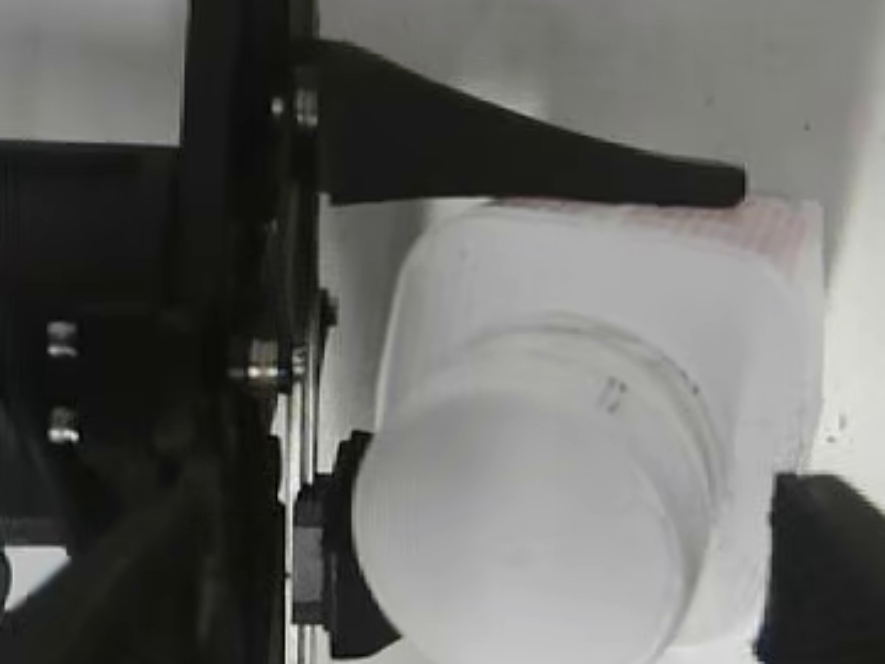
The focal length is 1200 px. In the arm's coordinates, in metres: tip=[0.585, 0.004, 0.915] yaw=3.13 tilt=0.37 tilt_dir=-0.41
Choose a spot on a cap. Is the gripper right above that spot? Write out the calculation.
Cap: at (524, 544)
Spot straight below the gripper: (528, 517)
Error right in the image ≈ 0.000 m
Error up in the image ≈ -0.003 m
Image right, in the arm's axes = (cos(yaw), sin(yaw)) = (cos(3.13), sin(3.13)) = (-1.000, 0.012)
Image up, in the arm's axes = (-sin(yaw), cos(yaw)) = (-0.012, -1.000)
Move = error right × image right + error up × image up = 0.000 × (-1.000, 0.012) + (-0.003) × (-0.012, -1.000) = (0.000, 0.003) m
New position = tip + move = (0.585, 0.004) + (0.000, 0.003) = (0.585, 0.007) m
Distance to move = √(0.000² + 0.003²) = 0.003 m
Lined up (within 0.02 m)? 0.003 < 0.02, so yes
